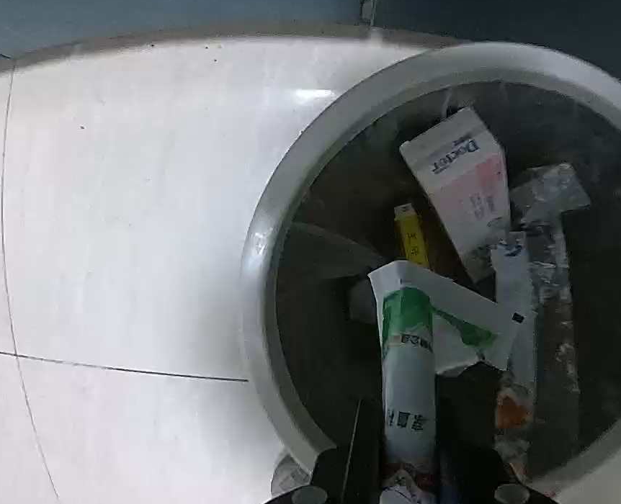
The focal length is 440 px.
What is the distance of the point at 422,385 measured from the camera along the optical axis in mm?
112

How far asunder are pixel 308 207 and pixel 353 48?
271 millimetres

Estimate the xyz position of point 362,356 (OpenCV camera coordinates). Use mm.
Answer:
(39, 80, 334)

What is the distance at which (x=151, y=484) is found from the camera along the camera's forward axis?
0.524m

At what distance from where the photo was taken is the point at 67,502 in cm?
54.9

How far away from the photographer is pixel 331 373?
28.2 centimetres

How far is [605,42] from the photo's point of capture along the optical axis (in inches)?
10.53

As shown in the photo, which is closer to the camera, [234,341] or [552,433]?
[552,433]

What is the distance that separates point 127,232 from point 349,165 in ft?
1.052

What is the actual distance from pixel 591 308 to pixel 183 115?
0.425 meters

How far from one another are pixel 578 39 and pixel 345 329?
0.304 m

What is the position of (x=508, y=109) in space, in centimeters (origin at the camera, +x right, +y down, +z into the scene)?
(10.7, -8.3, 22.3)

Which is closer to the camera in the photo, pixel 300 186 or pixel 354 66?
pixel 300 186

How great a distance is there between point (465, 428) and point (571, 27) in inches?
12.18

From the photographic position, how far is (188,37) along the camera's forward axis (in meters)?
0.438

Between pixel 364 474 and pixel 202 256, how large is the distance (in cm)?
41.0

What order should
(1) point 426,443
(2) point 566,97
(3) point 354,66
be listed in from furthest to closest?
(3) point 354,66, (2) point 566,97, (1) point 426,443

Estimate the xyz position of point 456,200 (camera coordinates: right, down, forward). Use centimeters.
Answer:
(8.6, -3.2, 25.5)

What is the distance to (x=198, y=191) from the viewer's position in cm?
46.3

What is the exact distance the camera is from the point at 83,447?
52.6 centimetres

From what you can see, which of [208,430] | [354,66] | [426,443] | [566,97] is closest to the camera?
[426,443]

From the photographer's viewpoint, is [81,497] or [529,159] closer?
[529,159]

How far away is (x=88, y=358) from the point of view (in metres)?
0.504
